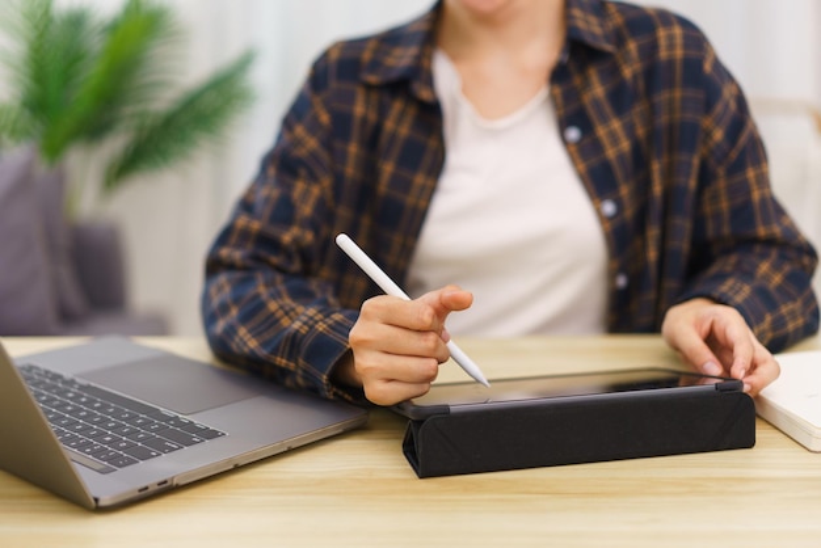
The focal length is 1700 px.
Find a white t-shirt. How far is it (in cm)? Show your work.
Location: (510, 222)
Endpoints: (440, 51), (544, 332)
Span in pixels = √((544 − 440)² + (332 − 51)²) = 300 px
Physical span ≈ 29.5 cm
Distance = focal length × physical span ÷ span in pixels = 1700 × 29.5 ÷ 300 = 167.2 cm
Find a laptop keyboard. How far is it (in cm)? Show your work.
Location: (108, 422)
Endpoints: (29, 388), (220, 435)
Span in pixels = √((220 − 29)² + (435 − 388)²) = 197 px
Physical span ≈ 13.7 cm
Distance = focal length × physical span ÷ span in pixels = 1700 × 13.7 ÷ 197 = 118.2 cm
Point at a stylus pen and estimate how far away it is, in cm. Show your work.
Location: (403, 295)
Endpoints: (339, 235), (488, 386)
Span in pixels = √((488 − 339)² + (386 − 235)²) = 212 px
Physical span ≈ 14.8 cm
Distance = focal length × physical span ÷ span in pixels = 1700 × 14.8 ÷ 212 = 118.7 cm
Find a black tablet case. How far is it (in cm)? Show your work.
Location: (579, 431)
Endpoints: (403, 447), (754, 416)
Span in pixels = √((754 − 403)² + (447 − 416)²) = 352 px
Physical span ≈ 23.5 cm
Distance = focal length × physical span ÷ span in pixels = 1700 × 23.5 ÷ 352 = 113.5 cm
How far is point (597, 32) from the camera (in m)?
1.69
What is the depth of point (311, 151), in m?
1.65
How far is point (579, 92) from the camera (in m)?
1.68
